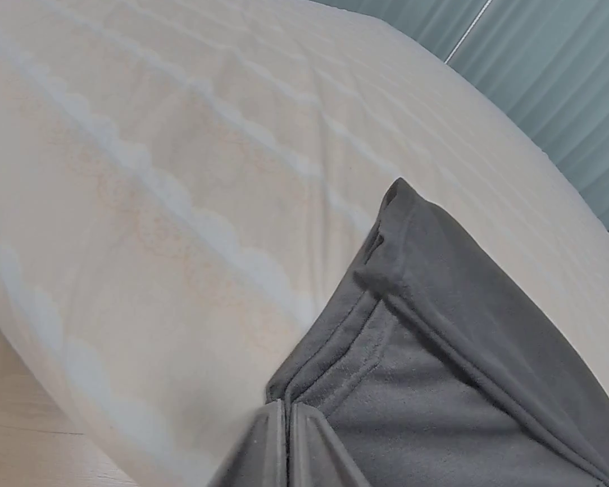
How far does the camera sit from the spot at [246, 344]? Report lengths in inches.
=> About 4.0 in.
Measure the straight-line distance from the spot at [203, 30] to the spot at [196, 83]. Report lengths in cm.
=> About 12.5 cm.
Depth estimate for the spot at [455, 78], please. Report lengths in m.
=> About 0.842 m.
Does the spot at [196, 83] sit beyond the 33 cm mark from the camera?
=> No.
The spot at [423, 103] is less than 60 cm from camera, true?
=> Yes.
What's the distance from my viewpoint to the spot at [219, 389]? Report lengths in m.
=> About 0.089 m.
